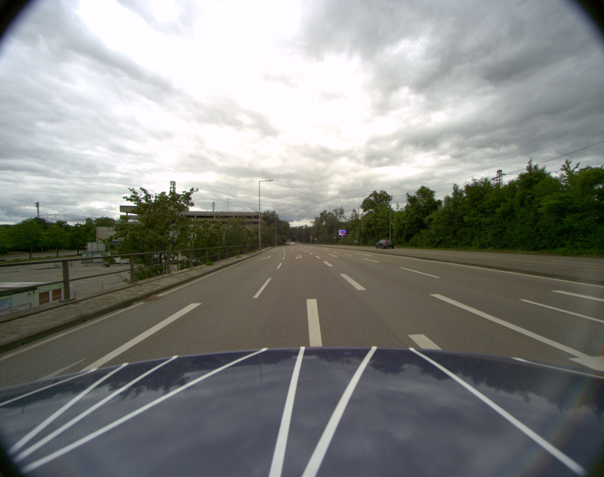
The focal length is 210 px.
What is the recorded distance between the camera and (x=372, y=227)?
47.2 m

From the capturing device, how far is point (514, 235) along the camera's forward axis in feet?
59.4

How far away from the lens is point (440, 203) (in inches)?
1259

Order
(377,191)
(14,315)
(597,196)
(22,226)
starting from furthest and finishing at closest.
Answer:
(22,226) → (377,191) → (14,315) → (597,196)

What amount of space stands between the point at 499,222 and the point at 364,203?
34691 millimetres

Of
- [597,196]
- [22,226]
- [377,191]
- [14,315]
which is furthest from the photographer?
[22,226]

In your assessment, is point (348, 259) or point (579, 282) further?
point (348, 259)

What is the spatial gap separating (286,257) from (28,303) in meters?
20.5

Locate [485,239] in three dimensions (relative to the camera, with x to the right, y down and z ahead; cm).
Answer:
(1808, -11, 2101)

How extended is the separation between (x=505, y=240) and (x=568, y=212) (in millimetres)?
4392

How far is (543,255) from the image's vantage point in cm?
1550

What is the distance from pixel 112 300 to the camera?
5.94 m

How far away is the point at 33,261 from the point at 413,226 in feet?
318

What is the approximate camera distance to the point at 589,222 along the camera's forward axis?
1383 centimetres

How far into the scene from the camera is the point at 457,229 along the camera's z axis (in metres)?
24.7

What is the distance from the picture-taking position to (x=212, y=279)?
980 centimetres

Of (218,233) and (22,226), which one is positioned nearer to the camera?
(218,233)

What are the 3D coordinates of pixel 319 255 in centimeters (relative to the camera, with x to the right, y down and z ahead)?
(168, 153, 2167)

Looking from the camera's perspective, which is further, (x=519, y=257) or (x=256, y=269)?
(x=519, y=257)

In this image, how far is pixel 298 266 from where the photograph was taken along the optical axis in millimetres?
13606

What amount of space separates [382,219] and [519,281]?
36.5m

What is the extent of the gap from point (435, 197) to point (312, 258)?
26050 mm

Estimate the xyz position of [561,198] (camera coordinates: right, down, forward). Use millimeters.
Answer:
(19099, -3101, 15667)
